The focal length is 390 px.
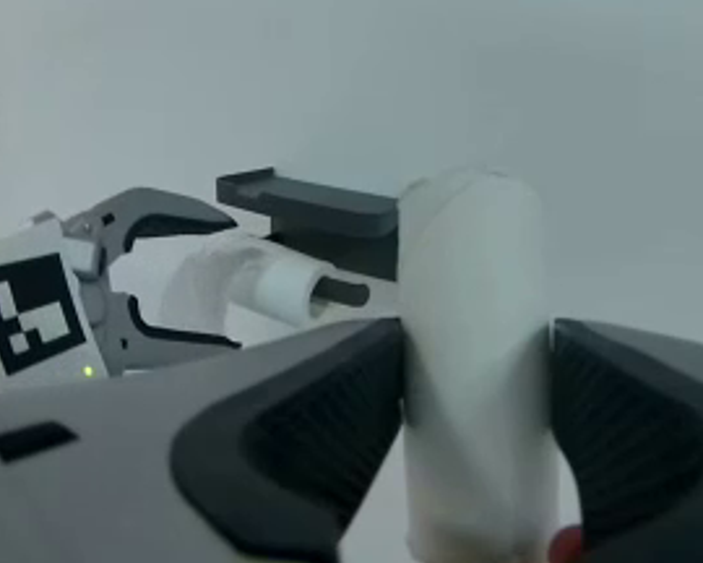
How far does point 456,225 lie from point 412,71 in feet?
0.907

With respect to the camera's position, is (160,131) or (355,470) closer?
(355,470)

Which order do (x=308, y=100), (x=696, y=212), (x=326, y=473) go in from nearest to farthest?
(x=326, y=473), (x=696, y=212), (x=308, y=100)

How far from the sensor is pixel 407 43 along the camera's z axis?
313 mm

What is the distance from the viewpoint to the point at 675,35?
7.94 inches

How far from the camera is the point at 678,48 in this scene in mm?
205

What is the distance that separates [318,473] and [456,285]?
5.8cm

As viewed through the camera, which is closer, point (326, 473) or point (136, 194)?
point (326, 473)

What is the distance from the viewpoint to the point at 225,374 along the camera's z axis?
0.298 ft

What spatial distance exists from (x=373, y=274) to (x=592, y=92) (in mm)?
281

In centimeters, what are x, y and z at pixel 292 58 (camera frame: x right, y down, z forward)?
(-7.3, -22.2, 37.4)

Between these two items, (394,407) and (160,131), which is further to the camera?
(160,131)

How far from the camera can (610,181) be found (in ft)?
0.919

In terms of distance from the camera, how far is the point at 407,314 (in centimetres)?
12.0

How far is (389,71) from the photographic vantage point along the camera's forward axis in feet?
1.089

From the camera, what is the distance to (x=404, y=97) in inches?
13.19

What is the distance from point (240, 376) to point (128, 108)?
1.913 feet

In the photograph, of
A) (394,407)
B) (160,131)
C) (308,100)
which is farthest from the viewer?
(160,131)

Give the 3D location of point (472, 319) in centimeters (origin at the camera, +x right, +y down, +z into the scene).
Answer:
(3.2, 1.2, 11.0)

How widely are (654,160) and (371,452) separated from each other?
0.313m

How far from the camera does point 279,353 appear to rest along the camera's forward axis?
0.340 ft

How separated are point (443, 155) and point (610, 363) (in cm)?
29.4

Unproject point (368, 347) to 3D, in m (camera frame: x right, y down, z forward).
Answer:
(0.004, 0.018, 0.111)
